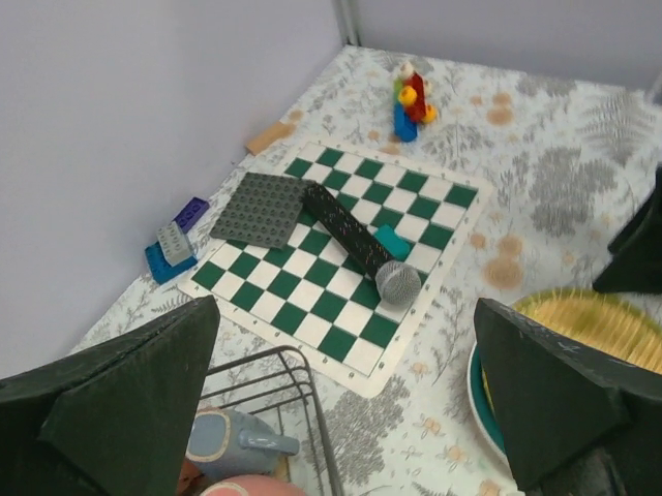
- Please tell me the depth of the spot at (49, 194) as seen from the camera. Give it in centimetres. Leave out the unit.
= 54.1
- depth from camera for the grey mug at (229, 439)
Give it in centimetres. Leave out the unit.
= 38.3
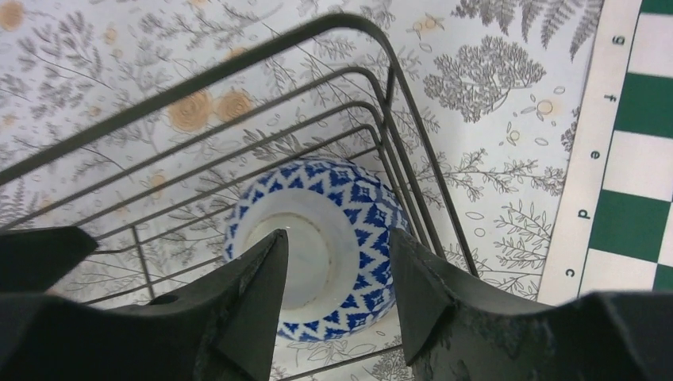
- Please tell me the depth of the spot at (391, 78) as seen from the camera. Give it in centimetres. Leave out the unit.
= 24.1
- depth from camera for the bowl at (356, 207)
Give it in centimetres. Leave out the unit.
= 17.6
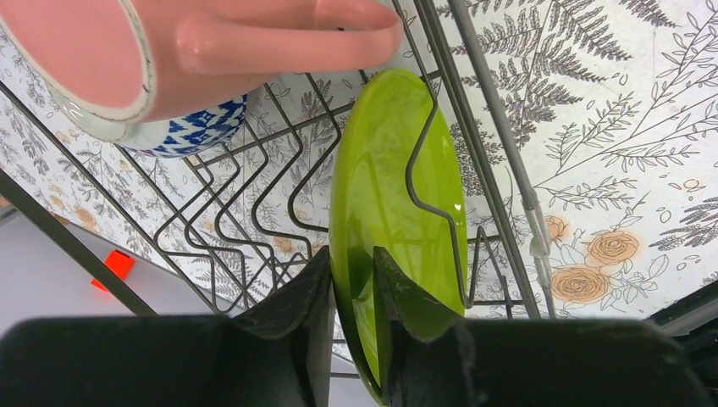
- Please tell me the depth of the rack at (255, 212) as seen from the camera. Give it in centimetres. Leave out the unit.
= 31.7
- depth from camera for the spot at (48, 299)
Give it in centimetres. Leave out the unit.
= 46.6
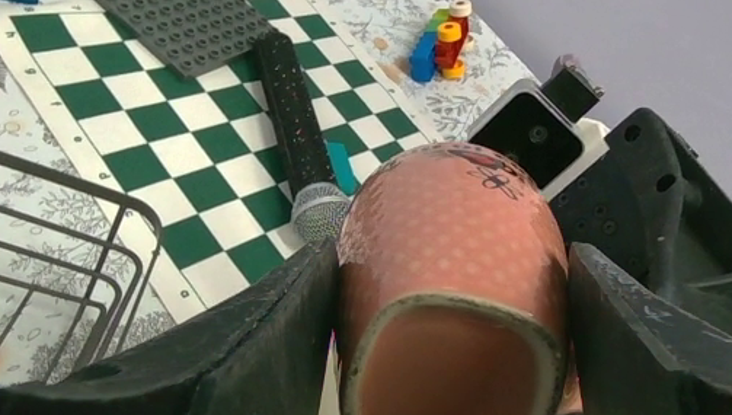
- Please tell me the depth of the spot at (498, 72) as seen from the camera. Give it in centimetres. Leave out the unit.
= 80.0
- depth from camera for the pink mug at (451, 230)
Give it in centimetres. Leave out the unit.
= 13.9
